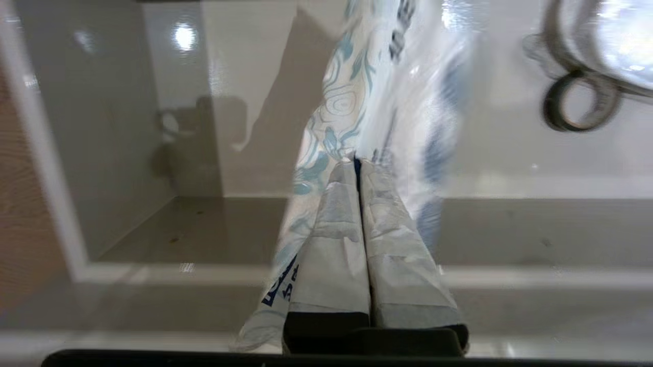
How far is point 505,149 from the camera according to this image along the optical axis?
36.5cm

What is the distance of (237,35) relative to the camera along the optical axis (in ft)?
1.124

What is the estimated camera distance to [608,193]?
0.374 meters

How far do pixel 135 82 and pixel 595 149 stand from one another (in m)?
0.492

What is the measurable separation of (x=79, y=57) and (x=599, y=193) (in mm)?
531

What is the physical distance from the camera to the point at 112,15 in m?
0.295

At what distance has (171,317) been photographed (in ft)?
0.706

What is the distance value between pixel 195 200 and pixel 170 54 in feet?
0.534

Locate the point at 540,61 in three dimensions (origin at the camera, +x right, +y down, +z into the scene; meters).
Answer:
(0.217, -0.129, 0.334)

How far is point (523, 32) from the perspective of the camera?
32.6 centimetres

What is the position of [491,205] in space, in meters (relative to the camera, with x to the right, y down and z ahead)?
(0.181, 0.018, 0.364)

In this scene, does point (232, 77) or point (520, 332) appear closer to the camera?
point (520, 332)

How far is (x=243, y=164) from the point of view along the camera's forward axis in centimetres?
38.5

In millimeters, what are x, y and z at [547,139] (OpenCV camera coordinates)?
(240, -54, 359)

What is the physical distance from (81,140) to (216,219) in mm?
135

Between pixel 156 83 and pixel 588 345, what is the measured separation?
43.6 cm

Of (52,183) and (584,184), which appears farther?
(584,184)

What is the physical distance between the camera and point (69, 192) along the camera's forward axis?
0.817 feet

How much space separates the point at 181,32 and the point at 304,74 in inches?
5.38

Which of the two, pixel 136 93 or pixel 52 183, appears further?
pixel 136 93

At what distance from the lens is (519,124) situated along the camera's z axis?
1.166 ft
